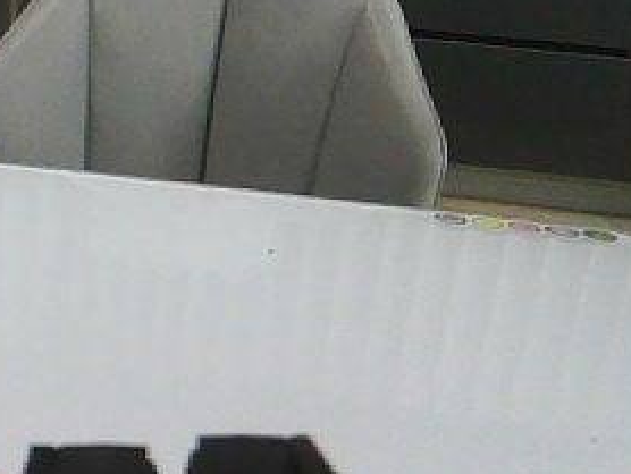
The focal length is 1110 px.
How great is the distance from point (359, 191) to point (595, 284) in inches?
13.35

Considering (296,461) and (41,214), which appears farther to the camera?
(41,214)

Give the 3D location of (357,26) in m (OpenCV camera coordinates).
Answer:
(0.041, -0.211, 1.133)

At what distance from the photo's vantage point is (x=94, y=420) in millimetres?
530

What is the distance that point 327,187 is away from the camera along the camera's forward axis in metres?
1.126

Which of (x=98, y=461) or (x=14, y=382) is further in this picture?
(x=14, y=382)

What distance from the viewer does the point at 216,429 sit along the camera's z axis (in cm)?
54.0

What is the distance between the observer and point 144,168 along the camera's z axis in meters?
1.163

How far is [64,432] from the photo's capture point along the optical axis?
0.514 meters

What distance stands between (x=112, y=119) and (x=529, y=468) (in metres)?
0.706

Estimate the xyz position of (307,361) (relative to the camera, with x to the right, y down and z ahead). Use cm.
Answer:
(-0.5, 6.9, 62.4)

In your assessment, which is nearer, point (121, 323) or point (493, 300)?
point (121, 323)

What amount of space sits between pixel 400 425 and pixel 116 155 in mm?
654

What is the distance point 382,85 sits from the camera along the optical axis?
1.085m

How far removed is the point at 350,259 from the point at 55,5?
0.503 metres

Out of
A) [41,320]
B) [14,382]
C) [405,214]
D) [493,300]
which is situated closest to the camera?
[14,382]

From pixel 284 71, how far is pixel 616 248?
41.0cm

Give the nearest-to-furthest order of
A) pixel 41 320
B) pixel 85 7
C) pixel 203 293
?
pixel 41 320, pixel 203 293, pixel 85 7

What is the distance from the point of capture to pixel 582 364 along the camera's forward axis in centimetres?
68.0

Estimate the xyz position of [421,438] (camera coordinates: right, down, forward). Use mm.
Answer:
(51, 99, 566)

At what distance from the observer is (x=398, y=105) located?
107.0 cm

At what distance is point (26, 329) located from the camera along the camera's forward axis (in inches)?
23.95

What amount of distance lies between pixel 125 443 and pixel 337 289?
0.245 m
